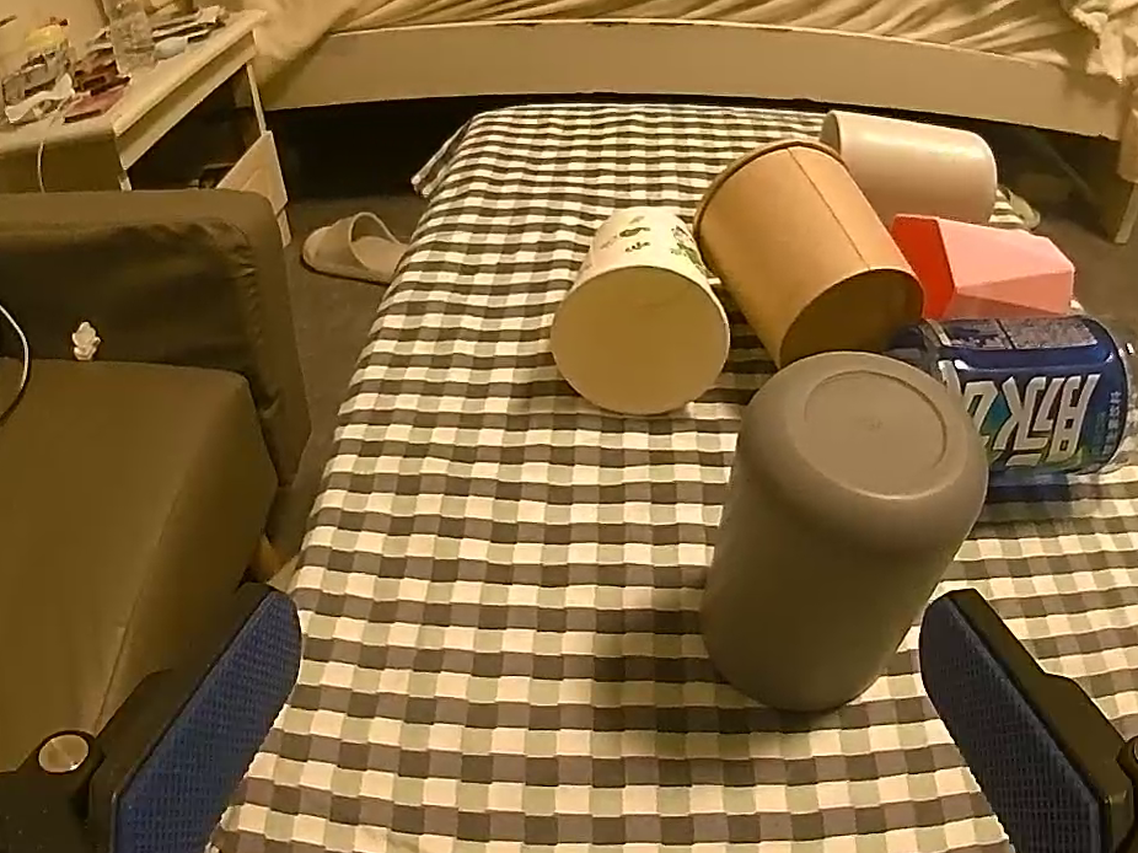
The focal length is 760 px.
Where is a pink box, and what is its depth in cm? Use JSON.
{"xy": [980, 272], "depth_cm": 31.7}
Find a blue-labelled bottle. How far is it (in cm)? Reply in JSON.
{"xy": [1055, 393], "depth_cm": 25.2}
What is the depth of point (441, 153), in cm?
58.9
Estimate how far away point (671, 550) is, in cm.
27.4
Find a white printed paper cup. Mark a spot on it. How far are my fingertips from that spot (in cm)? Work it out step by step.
Where the fingertips would meet: pixel (605, 575), depth ≈ 13.1 cm
White printed paper cup: pixel (638, 327), depth ≈ 30.1 cm
Forward = object depth - fingertip depth = 30.1 - 13.1 = 17.0 cm
Right of the fingertips ≈ 1.3 cm
Down from the fingertips ≈ -5.5 cm
Straight-line distance = √(forward² + right² + down²) = √(17.0² + 1.3² + (-5.5)²) = 17.9 cm
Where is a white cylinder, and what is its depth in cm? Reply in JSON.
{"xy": [912, 166], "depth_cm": 39.0}
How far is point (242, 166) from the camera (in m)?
1.144
